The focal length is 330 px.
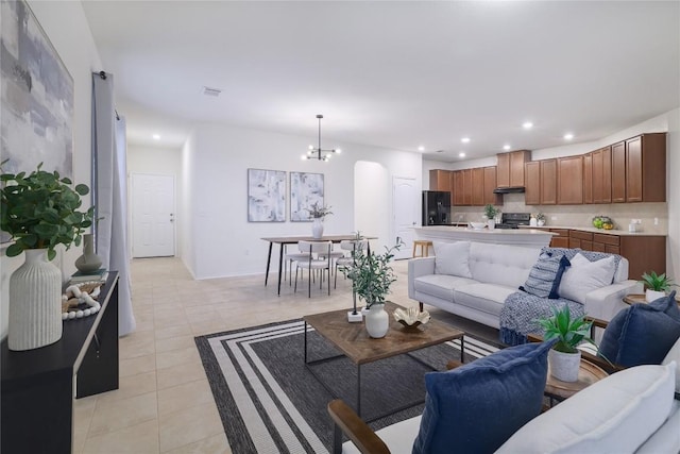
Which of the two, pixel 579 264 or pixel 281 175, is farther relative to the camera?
pixel 281 175

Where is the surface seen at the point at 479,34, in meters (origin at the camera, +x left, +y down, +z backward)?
(-1.20, -1.66, -2.84)

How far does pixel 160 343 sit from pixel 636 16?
4.80 meters

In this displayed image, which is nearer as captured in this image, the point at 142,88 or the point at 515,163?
the point at 142,88

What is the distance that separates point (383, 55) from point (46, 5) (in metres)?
2.54

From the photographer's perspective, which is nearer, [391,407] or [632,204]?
[391,407]

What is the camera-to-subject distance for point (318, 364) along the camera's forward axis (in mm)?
2615

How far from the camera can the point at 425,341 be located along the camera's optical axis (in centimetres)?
201

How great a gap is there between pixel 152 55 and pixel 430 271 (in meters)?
3.76

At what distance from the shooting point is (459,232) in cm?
504

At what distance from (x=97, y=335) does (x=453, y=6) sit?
342cm

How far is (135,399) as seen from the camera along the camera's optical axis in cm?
213

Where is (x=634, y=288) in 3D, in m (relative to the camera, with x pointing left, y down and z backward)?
(-2.34, 0.49, -2.62)

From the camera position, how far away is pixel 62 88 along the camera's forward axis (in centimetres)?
186

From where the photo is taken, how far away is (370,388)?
2.26 metres

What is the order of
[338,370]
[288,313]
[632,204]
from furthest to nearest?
[632,204]
[288,313]
[338,370]

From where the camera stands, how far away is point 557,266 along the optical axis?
279 cm

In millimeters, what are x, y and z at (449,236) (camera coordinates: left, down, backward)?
(-1722, 150, -5172)

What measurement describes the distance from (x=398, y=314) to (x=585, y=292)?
1.57 m

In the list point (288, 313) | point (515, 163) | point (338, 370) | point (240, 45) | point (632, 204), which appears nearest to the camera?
point (338, 370)

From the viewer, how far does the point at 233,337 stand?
3127 millimetres

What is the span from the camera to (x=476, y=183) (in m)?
8.74

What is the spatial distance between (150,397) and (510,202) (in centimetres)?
845
